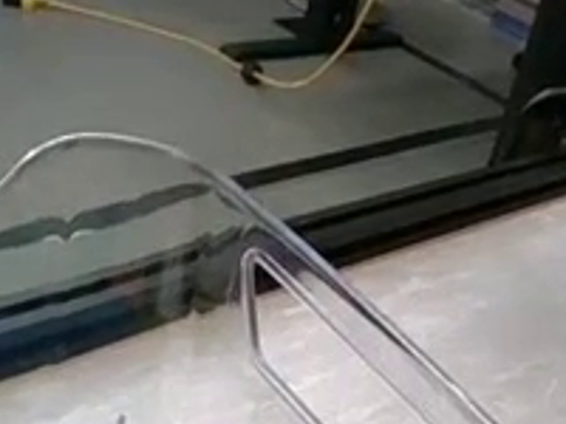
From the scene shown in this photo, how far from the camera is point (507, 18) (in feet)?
11.448

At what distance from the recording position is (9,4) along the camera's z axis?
9.371 ft

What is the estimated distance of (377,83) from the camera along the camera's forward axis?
9.290ft

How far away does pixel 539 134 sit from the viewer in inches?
22.49

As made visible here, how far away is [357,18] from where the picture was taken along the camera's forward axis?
3.091 meters

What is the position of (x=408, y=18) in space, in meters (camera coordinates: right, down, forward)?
(0.476, -0.707, 3.458)

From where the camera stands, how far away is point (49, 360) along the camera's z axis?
33.6 centimetres

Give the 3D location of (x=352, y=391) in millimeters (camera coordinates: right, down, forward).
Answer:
(27, 68, 345)

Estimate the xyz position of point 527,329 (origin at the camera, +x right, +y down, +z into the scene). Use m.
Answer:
(0.110, 0.052, 0.400)

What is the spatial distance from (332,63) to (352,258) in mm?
2528

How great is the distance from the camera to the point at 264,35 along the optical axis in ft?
9.860

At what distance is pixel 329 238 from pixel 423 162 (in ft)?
6.587

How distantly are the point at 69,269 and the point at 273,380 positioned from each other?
87 millimetres

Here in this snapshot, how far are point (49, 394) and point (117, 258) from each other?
6.6 centimetres

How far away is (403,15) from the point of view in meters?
3.476

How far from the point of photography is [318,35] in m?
3.029
